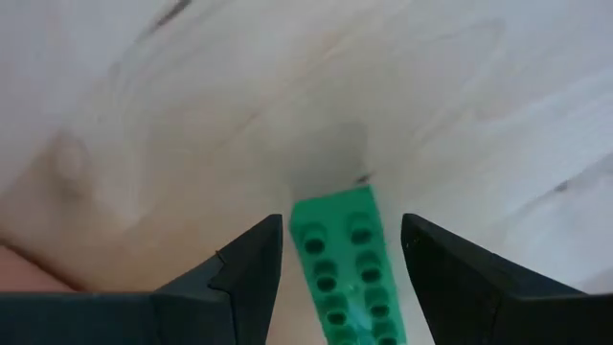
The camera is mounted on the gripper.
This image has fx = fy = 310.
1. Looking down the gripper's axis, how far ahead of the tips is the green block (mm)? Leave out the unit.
17
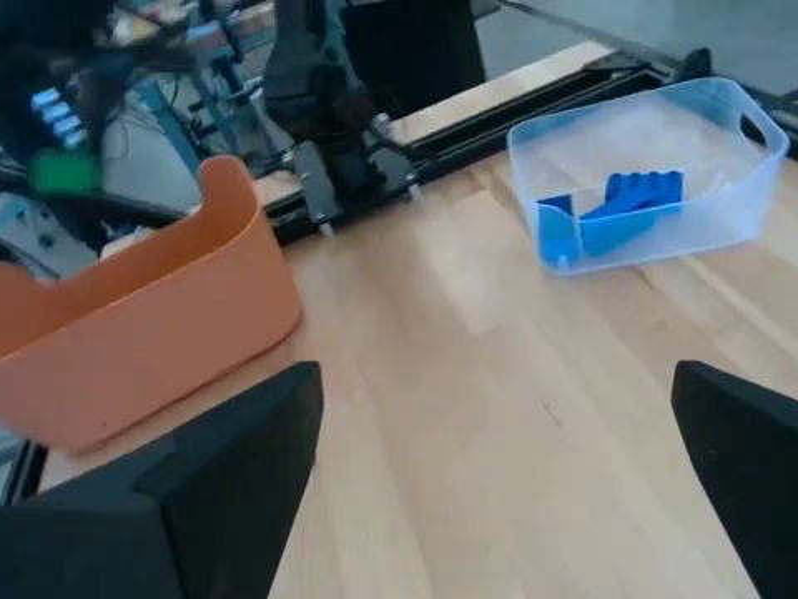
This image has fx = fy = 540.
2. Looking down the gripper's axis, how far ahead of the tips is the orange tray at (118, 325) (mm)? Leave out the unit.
248
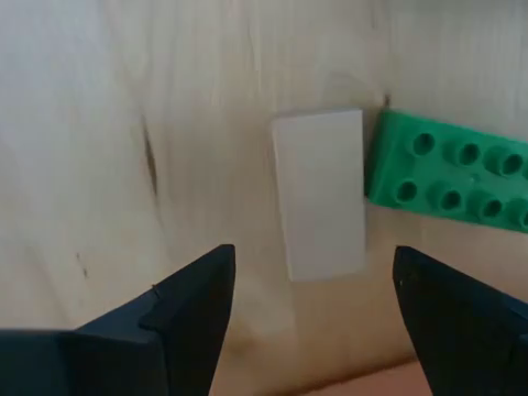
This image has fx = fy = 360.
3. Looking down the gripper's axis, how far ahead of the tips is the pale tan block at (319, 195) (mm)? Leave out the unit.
59
